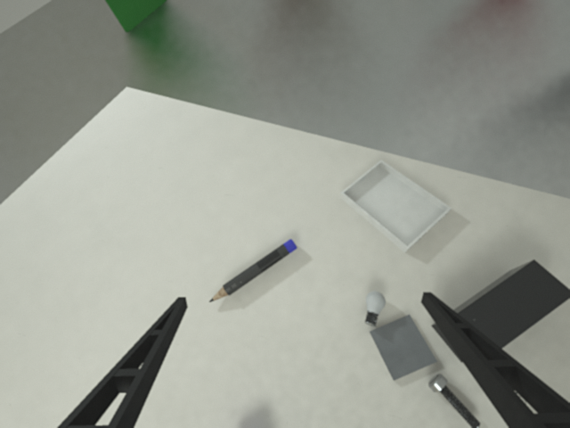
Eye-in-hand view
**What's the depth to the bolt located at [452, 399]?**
It's roughly 25.4 centimetres from the lens.

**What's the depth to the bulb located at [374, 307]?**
It's roughly 29.9 centimetres from the lens.

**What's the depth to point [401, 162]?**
It's roughly 41.2 centimetres from the lens.

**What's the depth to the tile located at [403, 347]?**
It's roughly 28.9 centimetres from the lens.

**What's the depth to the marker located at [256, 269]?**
It's roughly 34.8 centimetres from the lens.

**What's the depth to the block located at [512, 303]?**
It's roughly 25.8 centimetres from the lens.

